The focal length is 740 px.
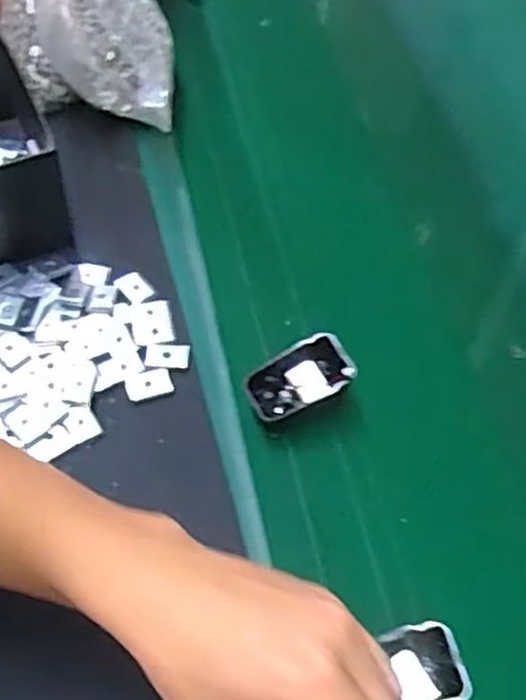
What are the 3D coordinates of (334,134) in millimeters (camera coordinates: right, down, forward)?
(89, -268, 1031)

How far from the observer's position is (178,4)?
3.005 feet

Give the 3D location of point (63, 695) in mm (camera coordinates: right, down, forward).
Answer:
(-108, 186, 367)

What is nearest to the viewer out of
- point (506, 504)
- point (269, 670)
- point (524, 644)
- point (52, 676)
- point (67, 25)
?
point (269, 670)

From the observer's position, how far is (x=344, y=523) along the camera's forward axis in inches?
18.61

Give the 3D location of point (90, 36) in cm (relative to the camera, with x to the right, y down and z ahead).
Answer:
(-15.1, -26.3, 69.2)

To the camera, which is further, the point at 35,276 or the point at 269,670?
the point at 35,276

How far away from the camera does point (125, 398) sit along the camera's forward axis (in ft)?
1.672

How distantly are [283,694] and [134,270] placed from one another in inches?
15.97

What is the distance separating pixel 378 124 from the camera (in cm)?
105.1

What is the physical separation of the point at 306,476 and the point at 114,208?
29.8cm

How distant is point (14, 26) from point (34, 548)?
545 millimetres

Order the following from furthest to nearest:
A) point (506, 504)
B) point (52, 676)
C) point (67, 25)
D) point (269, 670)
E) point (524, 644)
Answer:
point (67, 25), point (506, 504), point (524, 644), point (52, 676), point (269, 670)

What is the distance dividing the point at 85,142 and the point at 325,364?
1.104 feet

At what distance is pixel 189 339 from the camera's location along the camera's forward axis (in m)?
0.544

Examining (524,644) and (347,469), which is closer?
(524,644)

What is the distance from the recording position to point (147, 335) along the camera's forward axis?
545 mm

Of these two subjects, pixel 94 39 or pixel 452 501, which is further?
pixel 94 39

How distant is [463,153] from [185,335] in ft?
1.886

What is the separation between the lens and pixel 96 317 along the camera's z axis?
0.551 meters

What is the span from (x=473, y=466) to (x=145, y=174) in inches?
14.62

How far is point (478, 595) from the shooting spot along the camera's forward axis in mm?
442

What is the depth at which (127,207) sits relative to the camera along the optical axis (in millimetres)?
649
